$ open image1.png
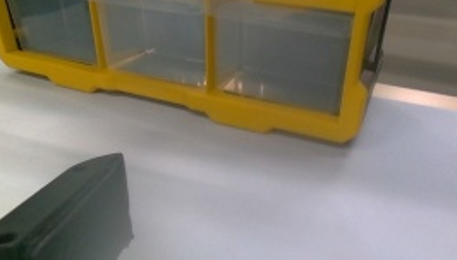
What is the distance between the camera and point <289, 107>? Approximately 31.1 centimeters.
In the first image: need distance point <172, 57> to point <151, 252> Approximately 19.5 centimeters.
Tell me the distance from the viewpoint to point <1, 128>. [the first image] Approximately 33.1 centimeters.
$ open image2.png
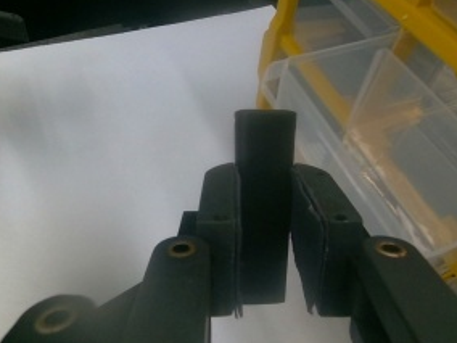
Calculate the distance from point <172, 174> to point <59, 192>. Approximately 11.4 centimeters.
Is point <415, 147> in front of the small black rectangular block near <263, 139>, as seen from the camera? No.
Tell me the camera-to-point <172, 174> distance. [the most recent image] Approximately 37.6 centimeters.
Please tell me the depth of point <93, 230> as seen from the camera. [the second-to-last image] Approximately 7.8 centimeters.
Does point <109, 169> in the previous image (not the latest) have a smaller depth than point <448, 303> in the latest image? No.
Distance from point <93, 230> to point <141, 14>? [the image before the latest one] Approximately 29.9 centimeters.
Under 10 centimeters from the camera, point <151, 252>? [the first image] No.
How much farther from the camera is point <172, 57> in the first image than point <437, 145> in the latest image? 15.8 centimeters.
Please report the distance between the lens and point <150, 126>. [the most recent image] Approximately 41.3 centimeters.
